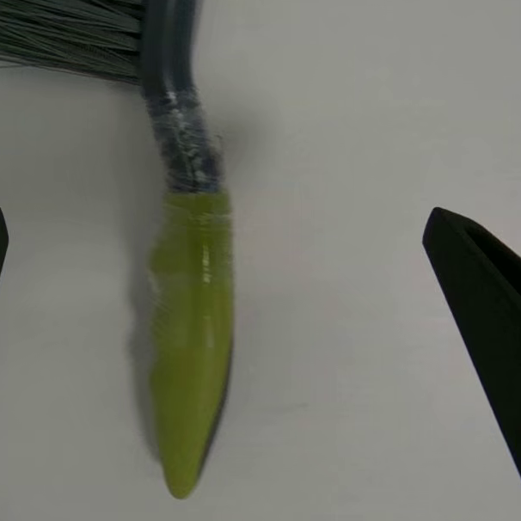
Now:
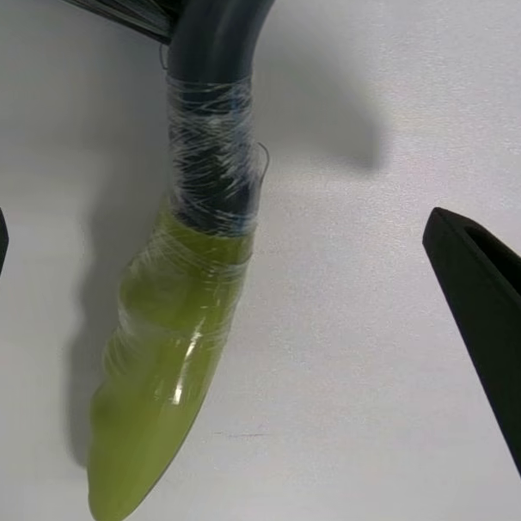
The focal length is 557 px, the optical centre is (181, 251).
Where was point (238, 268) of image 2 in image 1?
[221, 219]
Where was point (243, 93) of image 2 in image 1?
[190, 96]
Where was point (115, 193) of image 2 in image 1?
[139, 209]
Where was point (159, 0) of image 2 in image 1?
[127, 54]
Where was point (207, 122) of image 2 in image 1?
[171, 117]
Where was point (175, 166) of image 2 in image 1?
[162, 156]
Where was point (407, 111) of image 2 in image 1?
[330, 104]
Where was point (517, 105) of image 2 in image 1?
[409, 81]
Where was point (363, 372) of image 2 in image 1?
[373, 327]
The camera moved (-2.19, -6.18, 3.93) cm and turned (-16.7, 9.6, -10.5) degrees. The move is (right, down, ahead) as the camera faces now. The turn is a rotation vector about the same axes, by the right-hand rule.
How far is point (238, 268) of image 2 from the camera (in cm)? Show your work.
Match in image 1: (221, 219)
Lens distortion: small
Corrected for the turn = (221, 219) rotated by (16.7, -9.6, 10.5) degrees = (148, 49)
Shift in y = 49 − 268 = -219 px
Pixels from centre = 49 − 251 = -202 px
Depth = (focal length × move down − pixels from centre × move ahead) ÷ shift = (557 × (-6.18) − (-202) × 3.93) ÷ (-219) = (-3442.26 − (-793.86)) ÷ (-219) = -2648.4 ÷ (-219) = 12.1 cm
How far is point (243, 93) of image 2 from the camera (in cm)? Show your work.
Match in image 1: (190, 96)
Lens distortion: small
Corrected for the turn = (190, 96) rotated by (16.7, -9.6, 10.5) degrees = (140, -106)
Shift in y = -106 − 93 = -199 px
Pixels from centre = -106 − 251 = -357 px
Depth = (focal length × move down − pixels from centre × move ahead) ÷ shift = (557 × (-6.18) − (-357) × 3.93) ÷ (-199) = (-3442.26 − (-1403.01)) ÷ (-199) = -2039.25 ÷ (-199) = 10.2 cm
